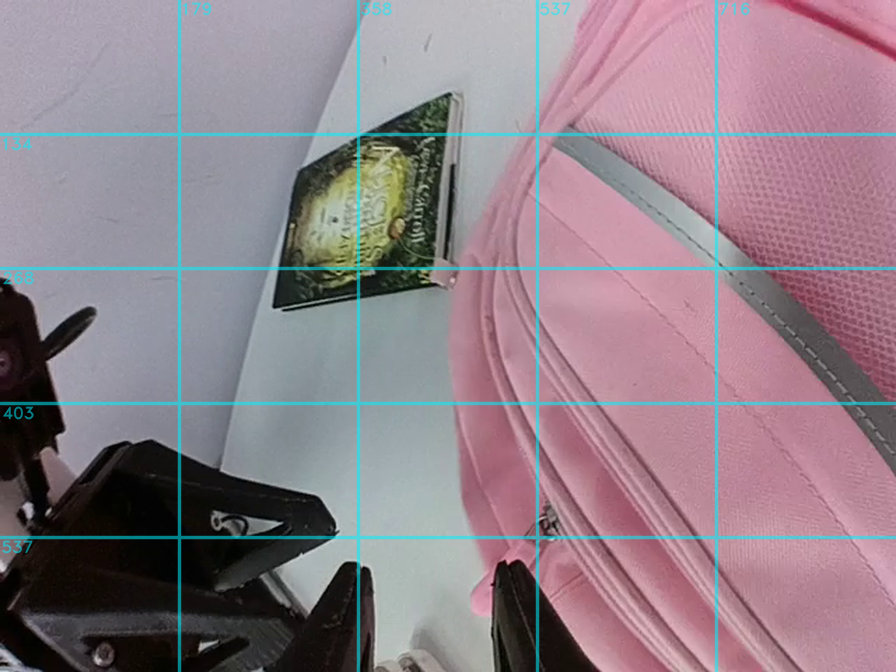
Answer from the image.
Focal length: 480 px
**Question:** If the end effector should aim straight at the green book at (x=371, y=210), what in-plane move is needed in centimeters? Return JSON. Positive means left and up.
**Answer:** {"left_cm": 5.4, "up_cm": 1.2}

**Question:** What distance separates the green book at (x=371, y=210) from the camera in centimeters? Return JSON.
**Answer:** {"result_cm": 37.1}

